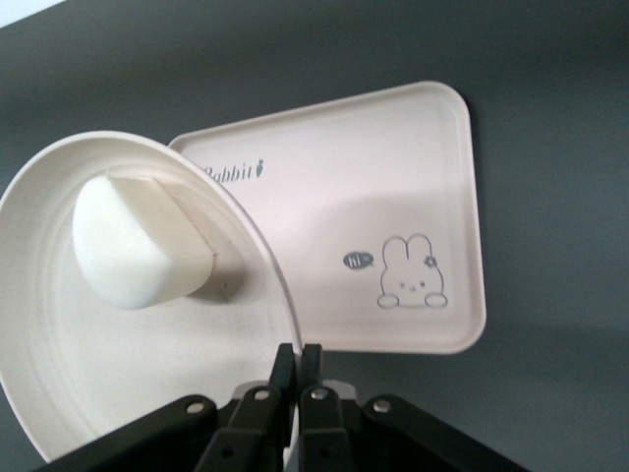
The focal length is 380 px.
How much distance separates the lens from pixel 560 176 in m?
0.279

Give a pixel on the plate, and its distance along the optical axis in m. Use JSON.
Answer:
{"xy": [129, 324], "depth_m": 0.219}

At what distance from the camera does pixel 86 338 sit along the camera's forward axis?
0.220m

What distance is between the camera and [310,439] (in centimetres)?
9.2

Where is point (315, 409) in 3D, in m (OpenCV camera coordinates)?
(0.000, 0.051, 0.112)

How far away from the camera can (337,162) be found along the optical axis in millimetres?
335

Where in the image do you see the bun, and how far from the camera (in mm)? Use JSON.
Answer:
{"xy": [139, 251], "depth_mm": 165}

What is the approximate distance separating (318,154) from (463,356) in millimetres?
212

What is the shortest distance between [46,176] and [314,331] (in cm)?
24.3

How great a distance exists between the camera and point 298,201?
0.351m

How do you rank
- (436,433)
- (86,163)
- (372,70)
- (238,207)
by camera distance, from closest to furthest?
(436,433), (238,207), (86,163), (372,70)

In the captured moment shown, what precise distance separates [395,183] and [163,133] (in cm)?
25.2

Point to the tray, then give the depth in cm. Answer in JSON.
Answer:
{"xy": [393, 226], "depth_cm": 32.2}

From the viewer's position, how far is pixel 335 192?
337 millimetres

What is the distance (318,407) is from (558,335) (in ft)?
0.839

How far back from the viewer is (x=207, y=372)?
0.678ft

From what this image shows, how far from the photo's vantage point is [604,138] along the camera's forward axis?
0.268 meters

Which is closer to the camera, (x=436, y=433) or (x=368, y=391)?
(x=436, y=433)

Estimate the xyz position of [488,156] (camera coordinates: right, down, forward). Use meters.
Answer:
(0.134, -0.063, 0.295)

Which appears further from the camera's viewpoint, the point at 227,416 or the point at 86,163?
the point at 86,163
